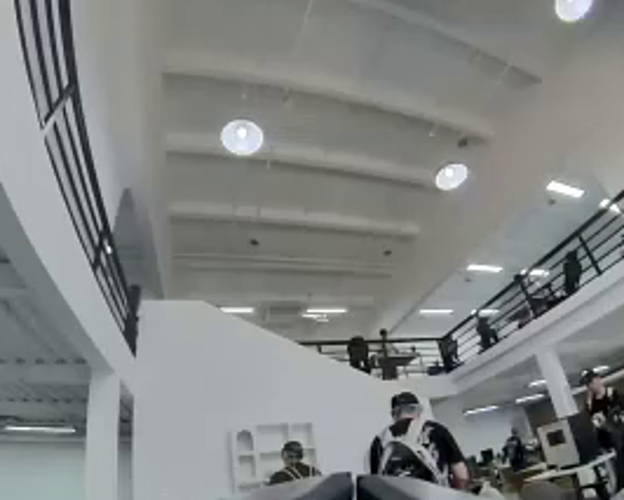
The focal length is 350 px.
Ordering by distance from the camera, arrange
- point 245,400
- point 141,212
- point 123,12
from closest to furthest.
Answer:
point 123,12 < point 245,400 < point 141,212

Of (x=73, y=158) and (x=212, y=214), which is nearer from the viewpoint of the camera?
(x=73, y=158)

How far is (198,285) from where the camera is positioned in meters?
9.662

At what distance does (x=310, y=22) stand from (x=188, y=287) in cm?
733.3

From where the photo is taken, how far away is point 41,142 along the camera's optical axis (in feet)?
5.802

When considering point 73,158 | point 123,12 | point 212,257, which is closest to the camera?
point 73,158

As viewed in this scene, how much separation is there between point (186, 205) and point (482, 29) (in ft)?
20.761

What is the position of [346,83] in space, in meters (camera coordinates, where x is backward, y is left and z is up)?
(-5.647, -0.515, 2.754)

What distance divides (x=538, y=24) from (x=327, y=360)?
20.487 ft

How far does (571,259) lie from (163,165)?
298.07 inches

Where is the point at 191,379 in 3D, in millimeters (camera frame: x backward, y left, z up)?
(-4376, 1615, -1656)

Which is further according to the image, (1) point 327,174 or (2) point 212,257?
(2) point 212,257

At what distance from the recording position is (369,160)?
712.8 cm

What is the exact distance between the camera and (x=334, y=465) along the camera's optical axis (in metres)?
4.055

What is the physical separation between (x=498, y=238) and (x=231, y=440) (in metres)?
7.175

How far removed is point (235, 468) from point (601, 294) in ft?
18.256

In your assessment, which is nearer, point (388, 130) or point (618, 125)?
point (618, 125)

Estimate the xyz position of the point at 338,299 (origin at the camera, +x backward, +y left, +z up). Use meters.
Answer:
(-11.258, -0.856, -1.579)

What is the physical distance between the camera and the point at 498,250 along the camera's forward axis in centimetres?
849.4

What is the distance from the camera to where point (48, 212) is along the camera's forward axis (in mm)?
1906

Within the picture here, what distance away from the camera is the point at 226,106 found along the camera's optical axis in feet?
19.308

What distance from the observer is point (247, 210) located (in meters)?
7.760

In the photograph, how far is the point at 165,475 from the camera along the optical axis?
3.572 meters
